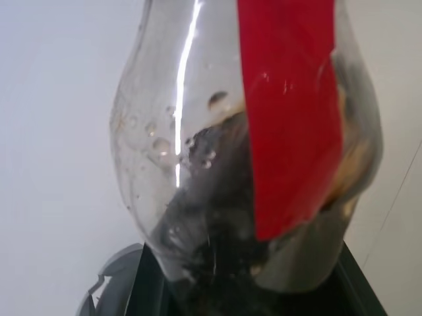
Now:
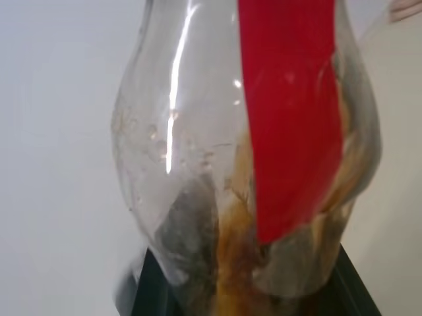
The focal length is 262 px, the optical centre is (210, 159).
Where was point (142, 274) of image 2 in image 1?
on the gripper
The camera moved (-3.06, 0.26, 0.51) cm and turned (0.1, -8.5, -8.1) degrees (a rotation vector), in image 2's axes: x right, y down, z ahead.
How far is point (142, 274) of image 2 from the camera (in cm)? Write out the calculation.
In image 1: it moves with the camera, so can't triangulate
Depth ≈ 6.4 cm
